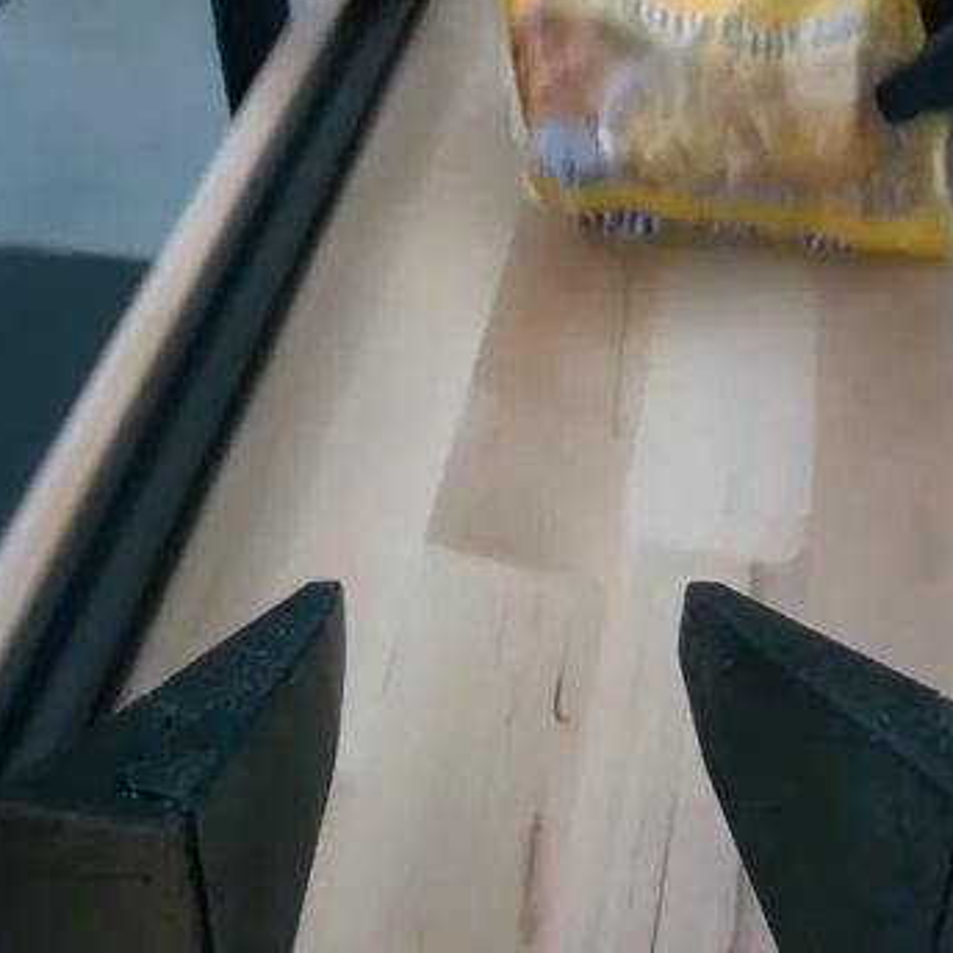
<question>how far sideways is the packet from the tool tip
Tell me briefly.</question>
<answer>5.8cm to the right, approximately.</answer>
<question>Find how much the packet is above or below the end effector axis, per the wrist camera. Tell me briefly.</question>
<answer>7.4cm up in the wrist view.</answer>
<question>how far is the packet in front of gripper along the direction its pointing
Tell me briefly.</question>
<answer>About 15.5cm, forward only.</answer>
